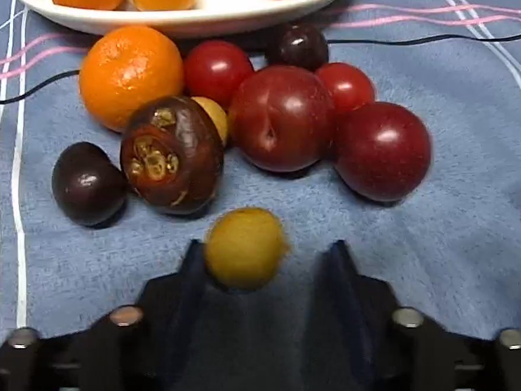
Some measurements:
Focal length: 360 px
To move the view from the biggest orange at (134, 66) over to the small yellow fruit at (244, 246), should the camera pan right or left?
right
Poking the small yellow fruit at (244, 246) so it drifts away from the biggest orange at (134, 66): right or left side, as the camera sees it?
left
